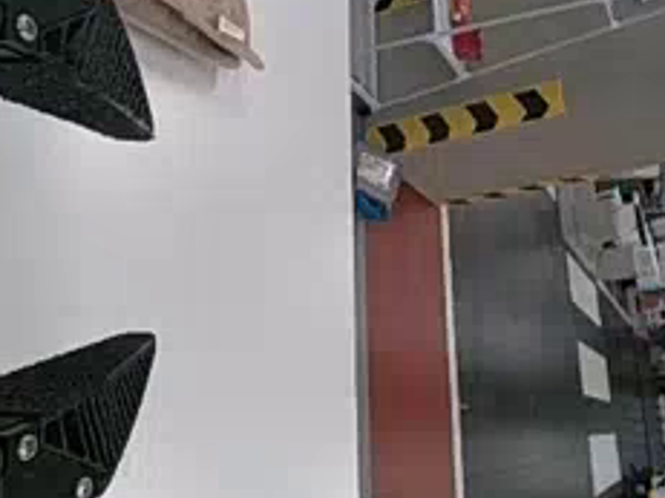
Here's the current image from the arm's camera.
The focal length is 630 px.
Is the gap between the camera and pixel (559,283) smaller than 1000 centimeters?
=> Yes
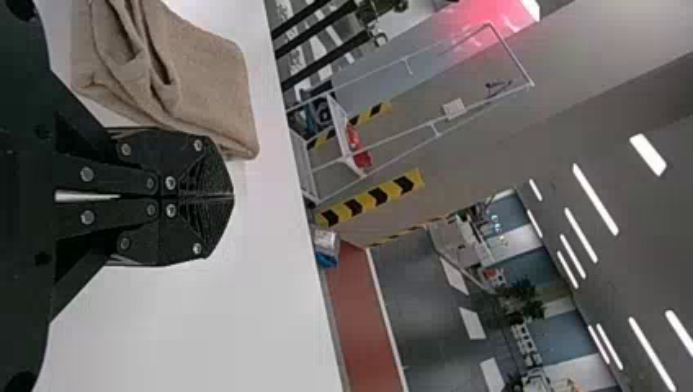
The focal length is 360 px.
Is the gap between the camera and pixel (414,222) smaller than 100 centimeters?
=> No
